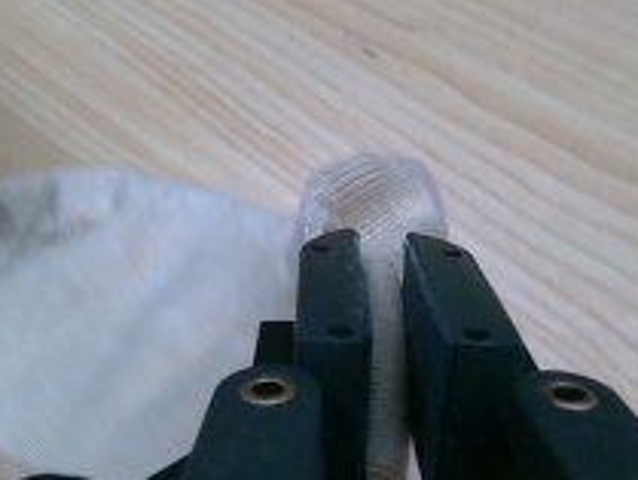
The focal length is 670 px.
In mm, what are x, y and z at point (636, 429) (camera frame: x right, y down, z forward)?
(32, 19, 66)

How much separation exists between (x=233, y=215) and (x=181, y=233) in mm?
15

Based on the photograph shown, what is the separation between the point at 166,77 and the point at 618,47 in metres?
0.153

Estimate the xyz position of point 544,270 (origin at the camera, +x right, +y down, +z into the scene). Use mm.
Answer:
(58, 8, 168)

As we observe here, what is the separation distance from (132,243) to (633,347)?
0.123m

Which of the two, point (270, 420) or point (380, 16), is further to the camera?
point (380, 16)

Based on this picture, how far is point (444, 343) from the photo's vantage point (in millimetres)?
79

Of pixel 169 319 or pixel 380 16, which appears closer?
pixel 169 319

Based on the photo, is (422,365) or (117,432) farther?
(117,432)

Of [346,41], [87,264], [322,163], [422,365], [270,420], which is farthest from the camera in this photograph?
[346,41]

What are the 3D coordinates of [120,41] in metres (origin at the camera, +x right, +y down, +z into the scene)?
(-0.069, -0.069, 0.235)

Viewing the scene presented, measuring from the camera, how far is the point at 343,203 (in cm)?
13.3

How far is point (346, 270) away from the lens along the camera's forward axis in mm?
95

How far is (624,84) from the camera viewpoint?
0.214m

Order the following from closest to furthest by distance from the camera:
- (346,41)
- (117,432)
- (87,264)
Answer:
(117,432) → (87,264) → (346,41)

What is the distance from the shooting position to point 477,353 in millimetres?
76

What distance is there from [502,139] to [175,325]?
0.365 feet

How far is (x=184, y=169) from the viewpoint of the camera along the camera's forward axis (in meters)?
0.195

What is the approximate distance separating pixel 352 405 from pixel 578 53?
18.7 centimetres

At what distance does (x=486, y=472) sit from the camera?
7.9cm

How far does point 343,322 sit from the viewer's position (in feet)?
0.268

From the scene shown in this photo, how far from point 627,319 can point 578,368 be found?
2.0 cm

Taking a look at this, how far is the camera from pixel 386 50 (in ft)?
0.747
